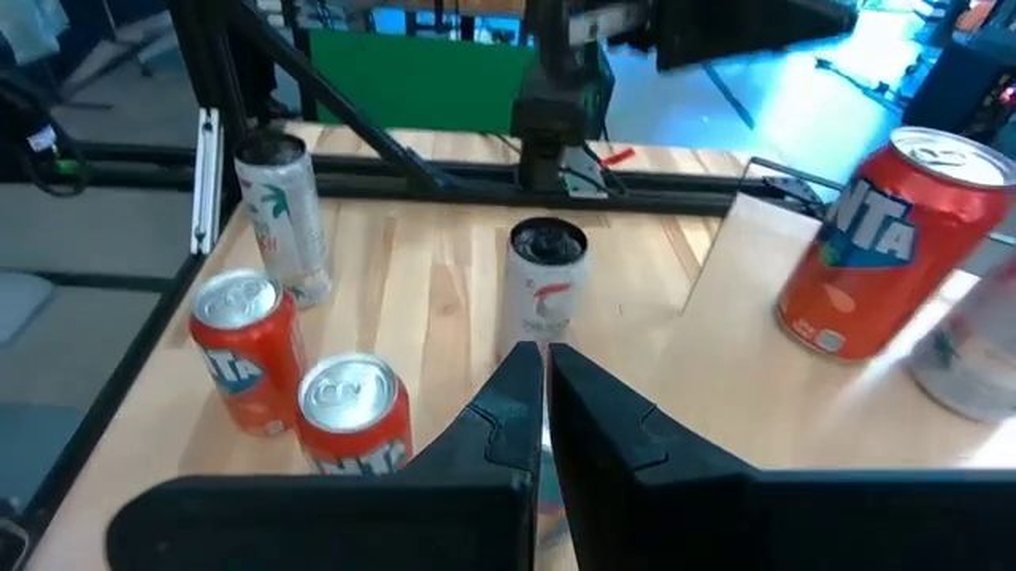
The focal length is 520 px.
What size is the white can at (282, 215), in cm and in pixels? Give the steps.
True span ≈ 16.2 cm
Endpoints: (266, 128), (300, 307)
Span in pixels = √((300 − 266)² + (307 − 128)²) = 182 px
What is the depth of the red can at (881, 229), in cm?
24.8
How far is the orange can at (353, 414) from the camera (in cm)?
27.7
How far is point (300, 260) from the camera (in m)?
0.46
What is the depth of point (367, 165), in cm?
66.8
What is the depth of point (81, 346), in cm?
145.3
